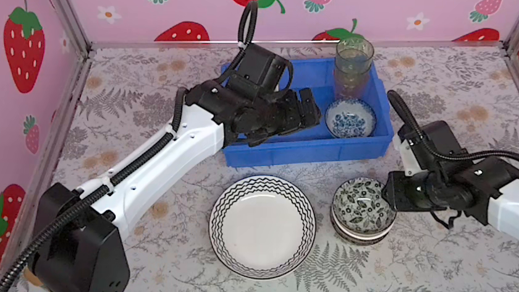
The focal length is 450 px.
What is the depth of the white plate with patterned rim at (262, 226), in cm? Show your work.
Real span ~ 20.3 cm
Opposite edges: (224, 264), (300, 189)
Span in pixels = sqrt((300 - 224)**2 + (264 - 189)**2) = 107 px
Depth = focal length * real span / span in pixels = 450 * 20.3 / 107 = 85.4 cm
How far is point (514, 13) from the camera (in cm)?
121.0
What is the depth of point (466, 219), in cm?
92.8
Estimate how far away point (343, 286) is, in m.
0.842
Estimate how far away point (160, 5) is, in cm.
117.8
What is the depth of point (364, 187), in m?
0.877
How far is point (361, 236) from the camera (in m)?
0.811
